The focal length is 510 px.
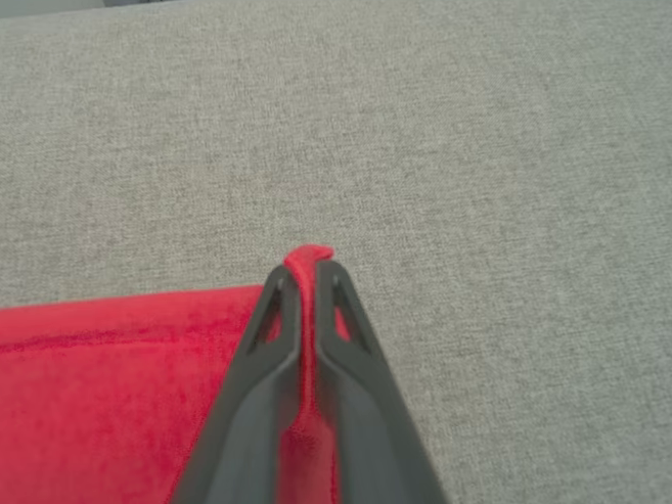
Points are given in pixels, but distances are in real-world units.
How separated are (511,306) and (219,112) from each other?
0.125 meters

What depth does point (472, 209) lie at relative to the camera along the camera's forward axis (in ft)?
0.594

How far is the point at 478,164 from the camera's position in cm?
19.0

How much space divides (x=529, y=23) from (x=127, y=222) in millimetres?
195

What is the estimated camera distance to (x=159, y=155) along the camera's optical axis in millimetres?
177

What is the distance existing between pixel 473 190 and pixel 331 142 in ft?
0.175

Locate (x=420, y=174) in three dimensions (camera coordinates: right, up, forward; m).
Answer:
(0.030, 0.028, 0.185)

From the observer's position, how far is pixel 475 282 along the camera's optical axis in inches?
6.67

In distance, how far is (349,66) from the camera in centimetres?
20.7

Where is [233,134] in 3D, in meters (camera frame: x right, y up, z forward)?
(-0.038, 0.044, 0.185)

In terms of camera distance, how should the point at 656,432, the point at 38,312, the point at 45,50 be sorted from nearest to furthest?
1. the point at 38,312
2. the point at 656,432
3. the point at 45,50

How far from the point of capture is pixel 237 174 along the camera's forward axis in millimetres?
177

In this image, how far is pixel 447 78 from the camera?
20.9 cm

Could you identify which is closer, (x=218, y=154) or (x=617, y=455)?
(x=617, y=455)

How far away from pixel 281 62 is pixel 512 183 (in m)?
0.103

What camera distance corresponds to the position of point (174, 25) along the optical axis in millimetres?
213

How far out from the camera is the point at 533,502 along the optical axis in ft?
0.476

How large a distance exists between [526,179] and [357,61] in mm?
82

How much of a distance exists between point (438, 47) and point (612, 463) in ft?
0.543

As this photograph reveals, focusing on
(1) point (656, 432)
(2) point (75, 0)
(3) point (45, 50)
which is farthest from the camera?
(2) point (75, 0)

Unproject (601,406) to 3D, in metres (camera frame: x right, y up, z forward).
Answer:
(0.079, -0.046, 0.159)

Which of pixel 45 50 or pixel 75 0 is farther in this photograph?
pixel 75 0
